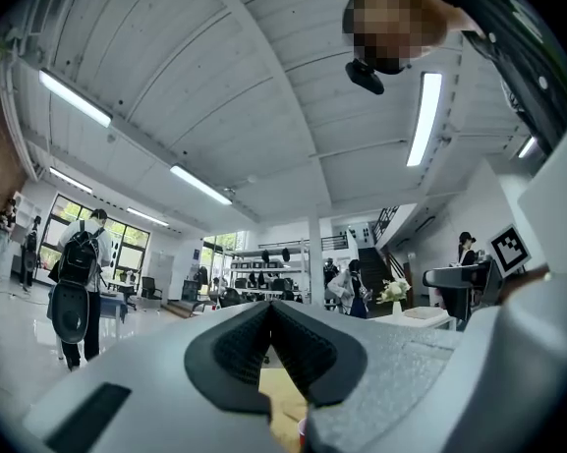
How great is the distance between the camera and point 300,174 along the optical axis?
2447mm

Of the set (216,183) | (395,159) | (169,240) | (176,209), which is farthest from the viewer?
(169,240)

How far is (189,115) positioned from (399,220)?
213.35 inches

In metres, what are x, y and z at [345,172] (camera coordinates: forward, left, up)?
(2.360, -1.055, 0.910)

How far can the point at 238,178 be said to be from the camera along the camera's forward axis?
8.155 feet

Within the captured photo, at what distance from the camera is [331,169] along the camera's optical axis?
2309 millimetres

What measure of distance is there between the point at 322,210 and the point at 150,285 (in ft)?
17.763

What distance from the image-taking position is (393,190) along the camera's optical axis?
2695 mm

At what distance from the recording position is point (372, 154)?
1.941 metres

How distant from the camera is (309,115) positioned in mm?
1484

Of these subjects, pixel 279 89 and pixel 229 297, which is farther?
pixel 229 297

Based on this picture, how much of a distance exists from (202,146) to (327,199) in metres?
2.385

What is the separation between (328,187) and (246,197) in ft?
5.586

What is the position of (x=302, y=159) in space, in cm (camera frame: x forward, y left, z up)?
(212.0, -28.9, 100.3)

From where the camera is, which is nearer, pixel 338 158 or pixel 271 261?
pixel 338 158

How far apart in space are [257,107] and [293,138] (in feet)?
1.945

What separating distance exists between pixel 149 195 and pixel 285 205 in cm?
330.8

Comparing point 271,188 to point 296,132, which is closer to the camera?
point 296,132

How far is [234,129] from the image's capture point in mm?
1607

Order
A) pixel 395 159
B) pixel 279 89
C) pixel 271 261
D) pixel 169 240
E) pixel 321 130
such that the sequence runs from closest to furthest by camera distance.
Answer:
pixel 279 89
pixel 321 130
pixel 395 159
pixel 271 261
pixel 169 240

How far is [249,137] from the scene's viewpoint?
173.6cm

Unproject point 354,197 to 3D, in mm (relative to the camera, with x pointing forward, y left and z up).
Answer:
(3031, -1524, 629)

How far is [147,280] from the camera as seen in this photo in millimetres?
3368
